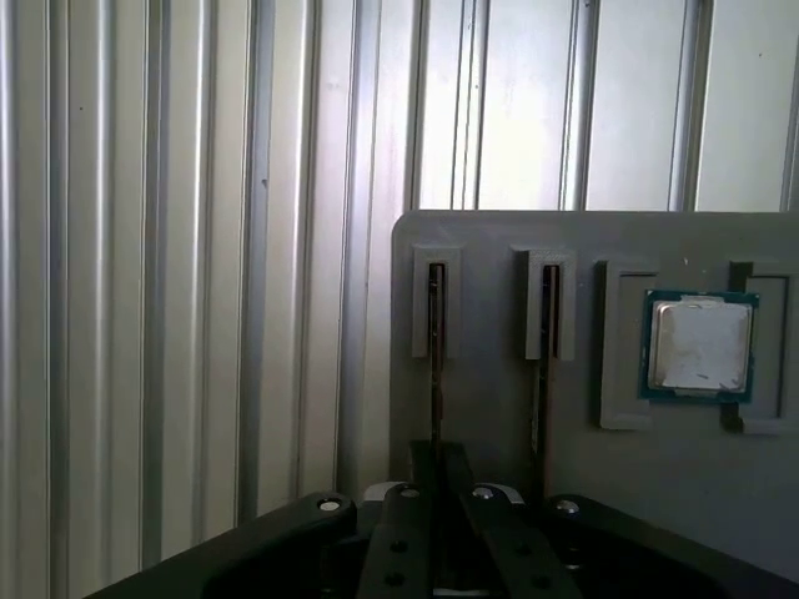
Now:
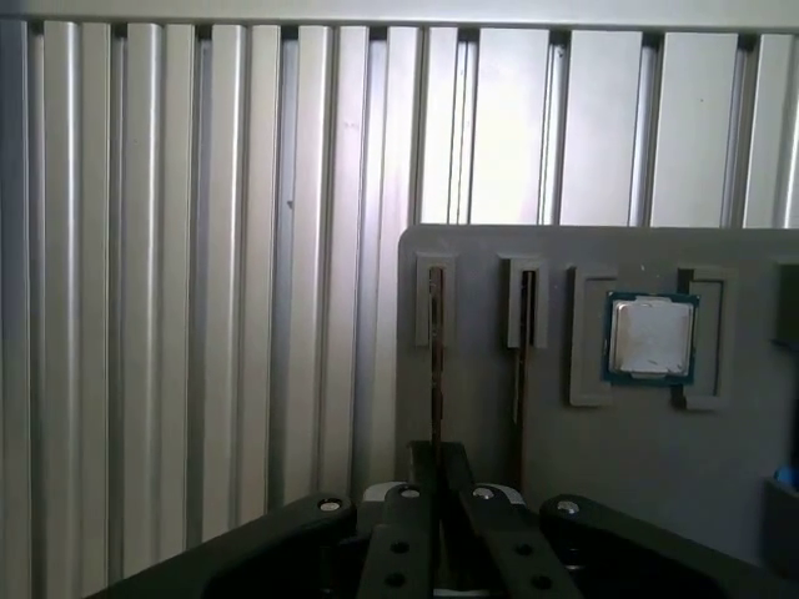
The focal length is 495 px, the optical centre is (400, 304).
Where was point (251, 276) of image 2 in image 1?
[217, 267]
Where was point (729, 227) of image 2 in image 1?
[791, 210]
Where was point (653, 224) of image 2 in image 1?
[699, 206]
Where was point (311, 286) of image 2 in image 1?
[288, 279]
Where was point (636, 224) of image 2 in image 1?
[677, 205]
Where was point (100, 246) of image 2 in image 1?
[40, 230]
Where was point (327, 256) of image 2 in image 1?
[307, 243]
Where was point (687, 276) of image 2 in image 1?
[742, 271]
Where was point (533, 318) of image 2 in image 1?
[556, 320]
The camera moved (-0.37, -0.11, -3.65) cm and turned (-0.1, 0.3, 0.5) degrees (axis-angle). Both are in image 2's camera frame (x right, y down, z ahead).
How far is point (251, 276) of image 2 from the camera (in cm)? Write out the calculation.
Same point in image 1: (217, 267)
Lens distortion: small
Without the rotation = (217, 267) rotated by (0.1, -0.3, -0.5) degrees = (214, 268)
Parallax in x = 214 - 251 = -37 px
Pixels from centre = 214 - 400 = -186 px
Depth = (focal length * move right - pixels from centre * move ahead) / parallax = (495 * (-0.37) - (-186) * (-3.65)) / (-37) = (-183.15 - 678.9) / (-37) = -862.05 / (-37) = 23.3 cm
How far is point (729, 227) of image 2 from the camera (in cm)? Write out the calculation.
Same point in image 1: (791, 210)
Lens distortion: small
Without the rotation = (791, 210) rotated by (0.1, -0.3, -0.5) degrees = (786, 206)
Parallax in x = 786 - 729 = 57 px
Pixels from centre = 786 - 400 = 386 px
Depth = (focal length * move right - pixels from centre * move ahead) / parallax = (495 * (-0.37) - 386 * (-3.65)) / 57 = (-183.15 - (-1408.9)) / 57 = 1225.75 / 57 = 21.5 cm
